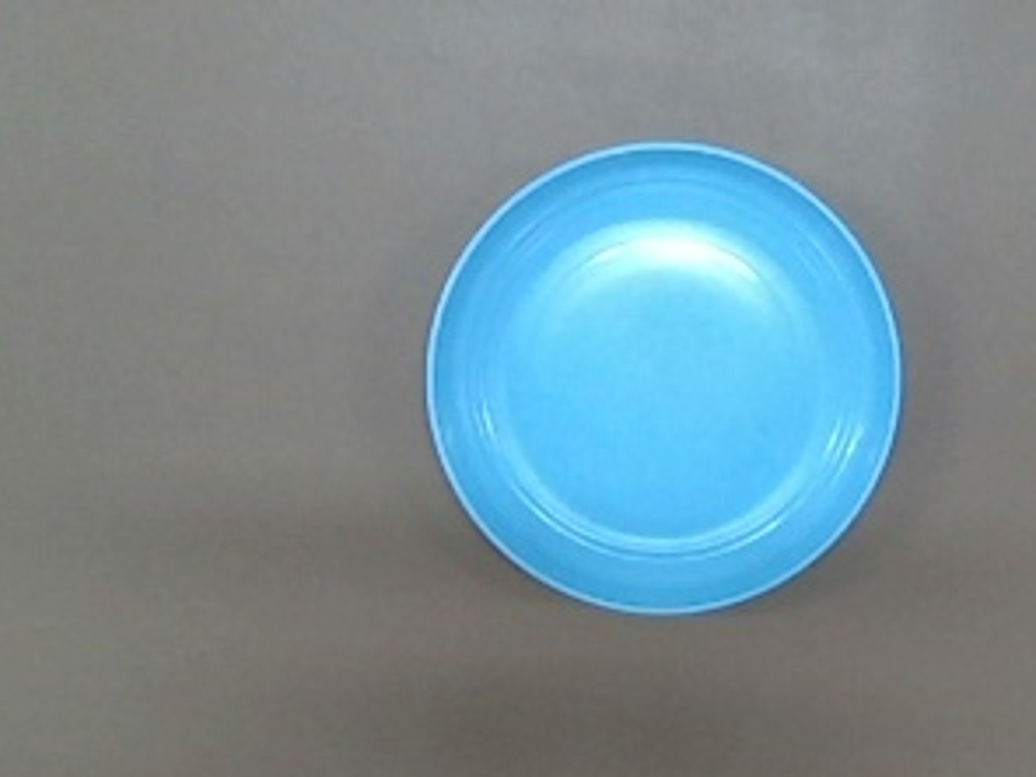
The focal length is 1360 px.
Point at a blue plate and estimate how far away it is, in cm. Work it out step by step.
Location: (659, 379)
Edges: (425, 379), (901, 379)
Span in the image = 901 - 425 = 476 px
Physical span ~ 19.9 cm
Distance from the camera = focal length * physical span / span in the image = 1360 * 19.9 / 476 = 56.9 cm
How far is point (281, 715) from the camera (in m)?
0.608
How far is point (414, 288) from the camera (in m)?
0.582
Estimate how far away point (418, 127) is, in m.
0.573
